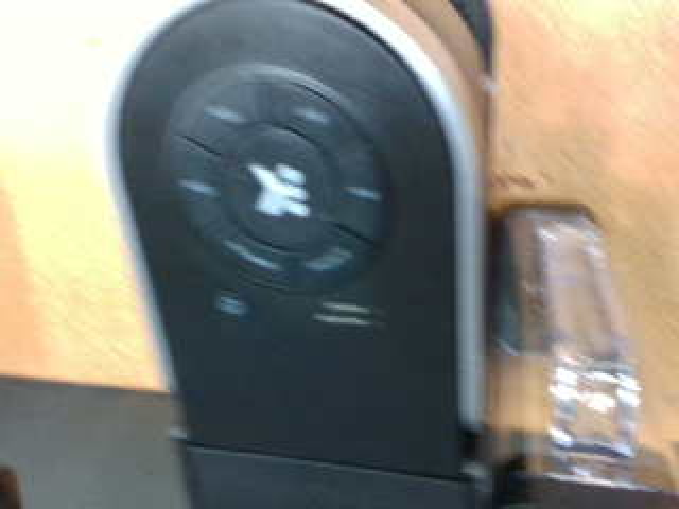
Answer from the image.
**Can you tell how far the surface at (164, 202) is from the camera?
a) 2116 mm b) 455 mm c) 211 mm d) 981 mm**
c

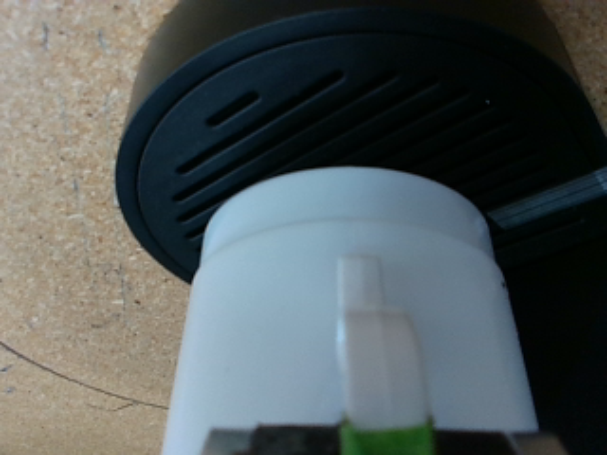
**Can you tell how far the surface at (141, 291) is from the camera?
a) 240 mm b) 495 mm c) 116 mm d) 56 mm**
a

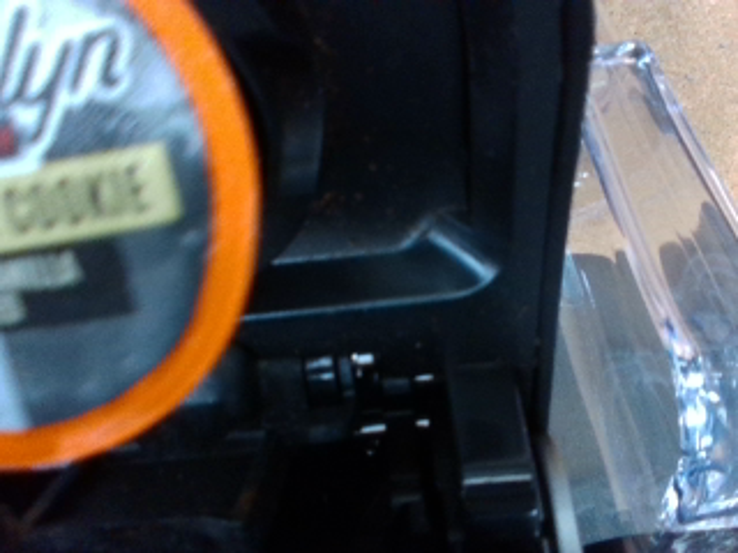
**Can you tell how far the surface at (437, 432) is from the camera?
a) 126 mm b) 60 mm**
a

